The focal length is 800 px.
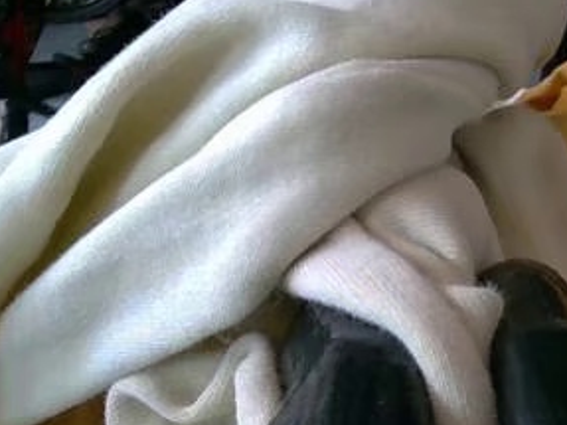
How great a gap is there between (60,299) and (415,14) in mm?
55

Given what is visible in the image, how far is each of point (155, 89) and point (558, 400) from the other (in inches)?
2.42

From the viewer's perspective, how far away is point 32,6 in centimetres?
129.8

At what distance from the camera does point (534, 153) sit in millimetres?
118

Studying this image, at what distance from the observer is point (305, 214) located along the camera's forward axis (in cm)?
8.2

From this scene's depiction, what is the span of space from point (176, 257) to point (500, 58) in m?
0.052

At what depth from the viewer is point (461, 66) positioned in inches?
4.00

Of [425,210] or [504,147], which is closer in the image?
[425,210]

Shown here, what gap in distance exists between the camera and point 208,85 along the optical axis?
100 mm

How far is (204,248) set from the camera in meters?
0.086

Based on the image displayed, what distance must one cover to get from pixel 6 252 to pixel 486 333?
0.192 ft

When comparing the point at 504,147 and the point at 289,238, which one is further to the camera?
the point at 504,147

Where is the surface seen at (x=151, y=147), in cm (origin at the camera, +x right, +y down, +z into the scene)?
(-1.6, -0.8, 10.0)

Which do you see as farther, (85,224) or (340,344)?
(85,224)

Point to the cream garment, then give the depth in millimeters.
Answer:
(234,161), 86 millimeters

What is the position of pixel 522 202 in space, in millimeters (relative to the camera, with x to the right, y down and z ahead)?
(35, -1, 113)

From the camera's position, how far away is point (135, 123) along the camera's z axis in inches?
3.95

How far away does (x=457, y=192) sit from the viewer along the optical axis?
3.51 inches
